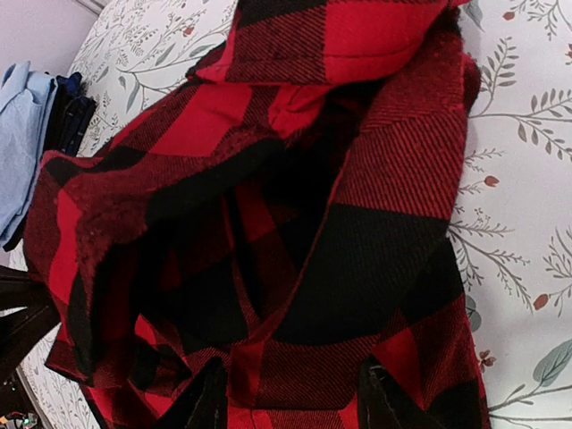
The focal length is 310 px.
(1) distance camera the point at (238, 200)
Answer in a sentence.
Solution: Measured from the camera, the point at (238, 200) is 135 millimetres away.
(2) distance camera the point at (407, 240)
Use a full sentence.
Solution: The distance between the camera and the point at (407, 240) comes out to 73 millimetres.
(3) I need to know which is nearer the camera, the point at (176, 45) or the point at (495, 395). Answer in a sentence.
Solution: The point at (176, 45) and the point at (495, 395) differ in depth, and the closer of them is the point at (495, 395).
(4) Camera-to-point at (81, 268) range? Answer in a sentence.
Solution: From where the picture was taken, the point at (81, 268) is about 77 millimetres away.
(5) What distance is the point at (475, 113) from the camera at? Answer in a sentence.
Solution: As far as I can tell, the point at (475, 113) is 129 millimetres from the camera.
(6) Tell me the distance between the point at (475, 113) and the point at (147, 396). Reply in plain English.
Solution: Straight-line distance, the point at (475, 113) to the point at (147, 396): 241 millimetres.
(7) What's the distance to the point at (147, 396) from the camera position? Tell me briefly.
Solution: The point at (147, 396) sits 146 millimetres from the camera.
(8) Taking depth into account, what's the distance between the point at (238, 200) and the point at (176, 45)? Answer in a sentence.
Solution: The estimated distance from the point at (176, 45) to the point at (238, 200) is 223 millimetres.
